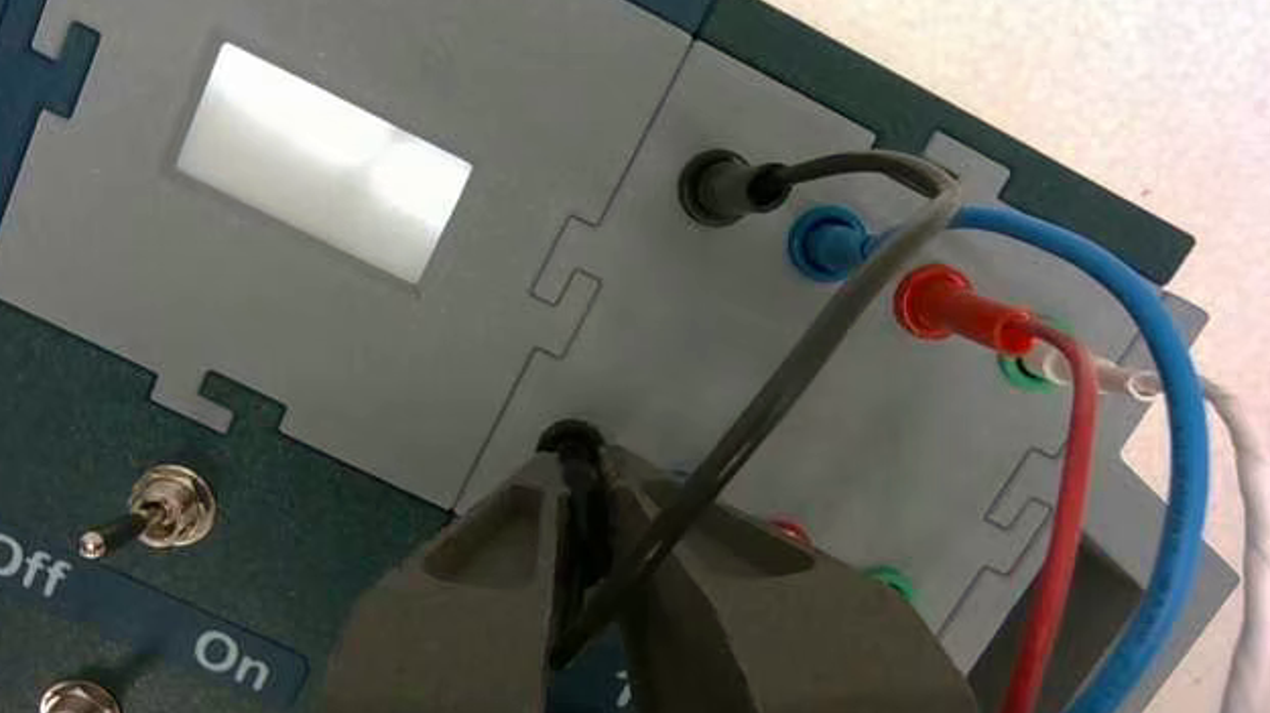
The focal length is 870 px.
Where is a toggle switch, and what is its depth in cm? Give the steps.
Location: (169, 506)
Opposite edges: (140, 476), (149, 544)
Size in the image = sqrt((149 - 140)^2 + (544 - 476)^2) = 69 px
True size: about 1.3 cm
Depth = focal length * true size / size in the image = 870 * 1.3 / 69 = 16.4 cm
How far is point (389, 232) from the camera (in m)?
0.16
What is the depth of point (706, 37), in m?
0.15
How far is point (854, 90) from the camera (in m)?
0.15
